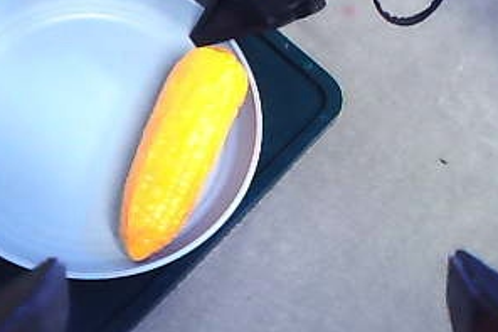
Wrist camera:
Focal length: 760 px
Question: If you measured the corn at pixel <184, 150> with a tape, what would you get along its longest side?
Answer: About 14.5 cm.

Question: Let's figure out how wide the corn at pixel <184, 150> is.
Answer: About 4.8 cm.

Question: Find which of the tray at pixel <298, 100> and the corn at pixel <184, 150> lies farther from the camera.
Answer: The tray.

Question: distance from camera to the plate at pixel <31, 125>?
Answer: About 48.1 cm.

